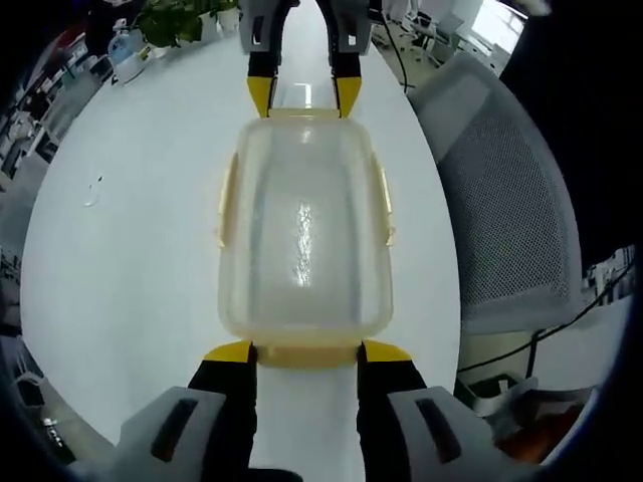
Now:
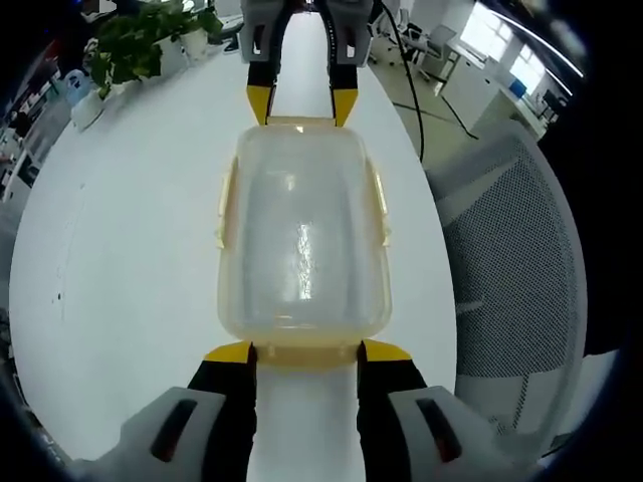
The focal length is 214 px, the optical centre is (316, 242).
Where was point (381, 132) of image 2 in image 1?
[373, 72]
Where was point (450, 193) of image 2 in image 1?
[426, 105]
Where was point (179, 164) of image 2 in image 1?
[229, 82]
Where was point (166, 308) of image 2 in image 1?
[212, 149]
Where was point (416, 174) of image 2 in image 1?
[399, 94]
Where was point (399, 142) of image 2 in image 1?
[387, 78]
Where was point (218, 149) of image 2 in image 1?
hidden
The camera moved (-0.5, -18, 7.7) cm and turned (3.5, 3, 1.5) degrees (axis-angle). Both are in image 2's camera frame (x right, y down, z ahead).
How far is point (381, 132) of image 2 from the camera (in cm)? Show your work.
In image 1: (373, 72)
Lens distortion: too large to triangulate
Depth by eye ≈ 29.3 cm
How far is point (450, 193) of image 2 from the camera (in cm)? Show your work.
In image 1: (426, 105)
Lens distortion: too large to triangulate
Depth by eye ≈ 25.9 cm
